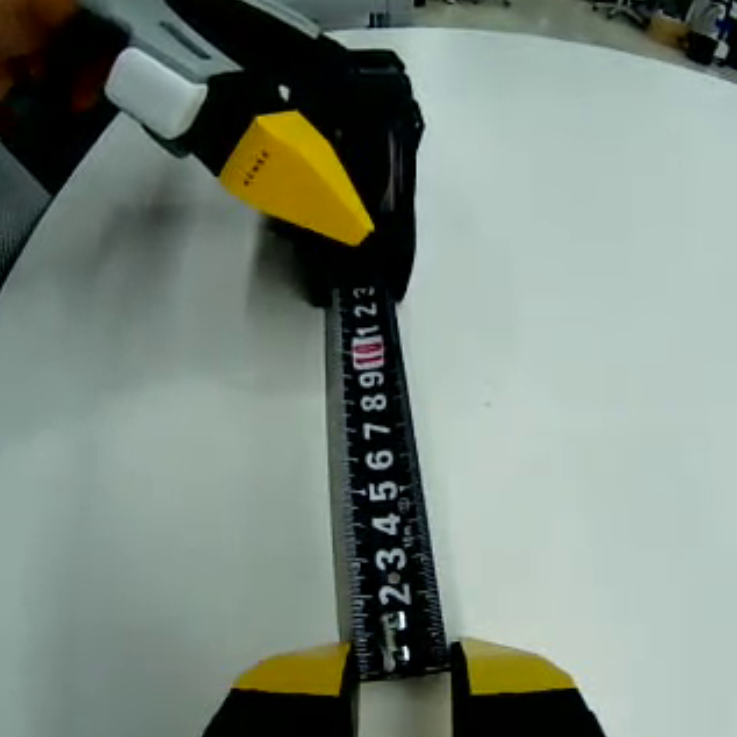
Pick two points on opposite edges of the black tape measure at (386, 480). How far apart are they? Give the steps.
Real size ≈ 2.3 cm
Opposite edges: (339, 488), (419, 476)
Size in the image = sqrt((419 - 339)^2 + (488 - 476)^2) = 81 px
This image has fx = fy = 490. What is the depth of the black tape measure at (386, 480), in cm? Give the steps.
Depth = focal length * real size / size in the image = 490 * 2.3 / 81 = 13.9 cm
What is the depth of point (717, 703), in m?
0.11
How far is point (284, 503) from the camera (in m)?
0.15
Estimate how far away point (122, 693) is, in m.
0.12
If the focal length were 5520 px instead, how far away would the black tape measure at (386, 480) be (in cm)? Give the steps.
Depth = focal length * real size / size in the image = 5520 * 2.3 / 81 = 156.7 cm
